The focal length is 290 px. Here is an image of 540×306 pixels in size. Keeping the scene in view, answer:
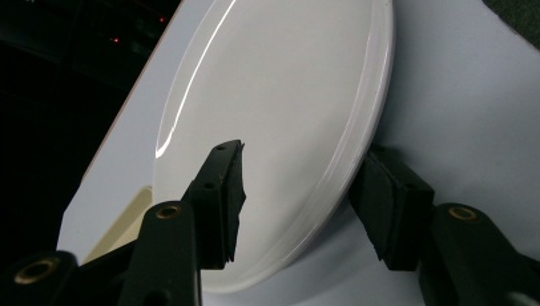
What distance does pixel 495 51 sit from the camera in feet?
0.28

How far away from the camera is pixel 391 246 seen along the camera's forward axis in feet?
0.23

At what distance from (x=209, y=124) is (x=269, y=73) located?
6.4 centimetres

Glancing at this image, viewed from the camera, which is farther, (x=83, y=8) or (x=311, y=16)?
(x=83, y=8)

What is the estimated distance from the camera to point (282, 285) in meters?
0.13

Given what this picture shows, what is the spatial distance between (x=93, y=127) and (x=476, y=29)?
1.54 meters

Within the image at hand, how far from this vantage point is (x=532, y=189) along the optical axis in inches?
2.81

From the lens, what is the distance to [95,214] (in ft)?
1.43

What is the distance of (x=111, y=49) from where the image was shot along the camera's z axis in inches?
55.93

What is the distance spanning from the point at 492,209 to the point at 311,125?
2.91 inches

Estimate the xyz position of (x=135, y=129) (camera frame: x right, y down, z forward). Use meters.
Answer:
(-0.177, -0.031, 0.379)

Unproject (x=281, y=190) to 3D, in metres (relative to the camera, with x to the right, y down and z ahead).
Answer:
(0.005, 0.018, 0.136)

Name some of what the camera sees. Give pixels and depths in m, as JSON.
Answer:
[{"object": "white plate", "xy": [277, 93], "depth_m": 0.158}]

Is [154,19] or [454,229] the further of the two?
[154,19]

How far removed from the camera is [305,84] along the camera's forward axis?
0.14 meters

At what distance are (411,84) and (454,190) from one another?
0.04 m

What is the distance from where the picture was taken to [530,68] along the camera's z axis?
0.08 meters

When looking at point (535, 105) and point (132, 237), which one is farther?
point (132, 237)
